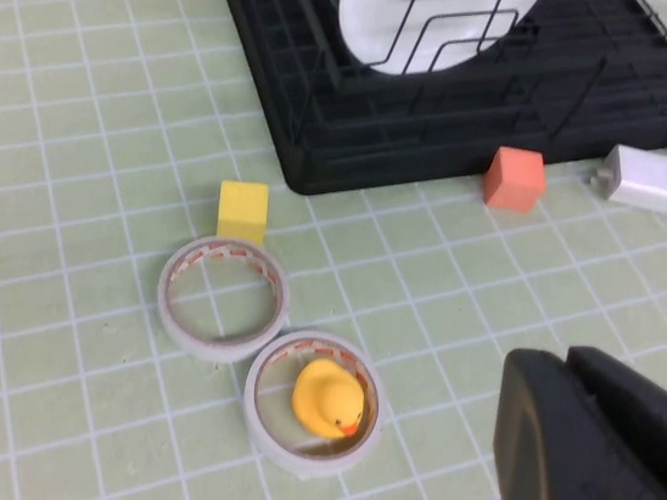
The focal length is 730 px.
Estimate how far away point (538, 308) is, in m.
0.564
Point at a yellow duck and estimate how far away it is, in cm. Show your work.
Pixel: (328, 402)
Opposite edges: (319, 436), (337, 364)
Size in pixels = √((337 − 319)² + (436 − 364)²) = 74 px
Real size ≈ 4.8 cm
Distance from the camera = focal length × real size / size in pixels = 730 × 4.8 / 74 = 47.4 cm
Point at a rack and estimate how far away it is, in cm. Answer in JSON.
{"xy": [571, 85], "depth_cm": 68.0}
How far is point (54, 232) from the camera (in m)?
0.554
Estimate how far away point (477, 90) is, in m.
0.664
